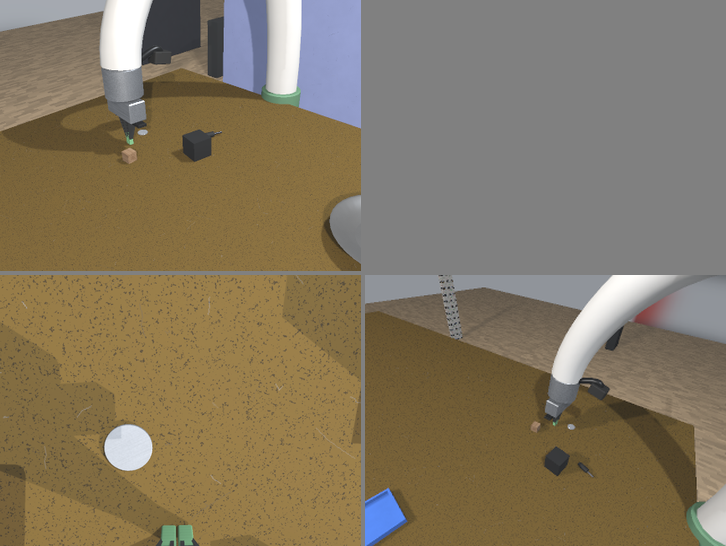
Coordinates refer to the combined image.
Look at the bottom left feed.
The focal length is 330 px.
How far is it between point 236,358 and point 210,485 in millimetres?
57

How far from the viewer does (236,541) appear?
0.510ft

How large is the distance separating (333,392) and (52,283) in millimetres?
124

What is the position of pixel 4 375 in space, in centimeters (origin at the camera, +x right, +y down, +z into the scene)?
(-7.1, -1.4, 13.4)

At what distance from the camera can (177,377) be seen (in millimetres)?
139

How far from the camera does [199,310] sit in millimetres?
134

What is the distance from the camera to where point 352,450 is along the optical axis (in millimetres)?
150

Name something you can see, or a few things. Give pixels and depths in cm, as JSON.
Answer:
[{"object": "coin", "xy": [128, 447], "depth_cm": 14.1}]

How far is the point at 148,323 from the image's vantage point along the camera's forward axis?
0.13 m

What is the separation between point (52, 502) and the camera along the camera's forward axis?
14.6cm

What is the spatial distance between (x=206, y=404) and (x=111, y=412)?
4.1 cm

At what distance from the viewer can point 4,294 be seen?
0.13 m

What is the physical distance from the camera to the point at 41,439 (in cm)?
14.0

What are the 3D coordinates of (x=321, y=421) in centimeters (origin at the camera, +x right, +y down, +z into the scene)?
(6.2, 0.5, 14.7)
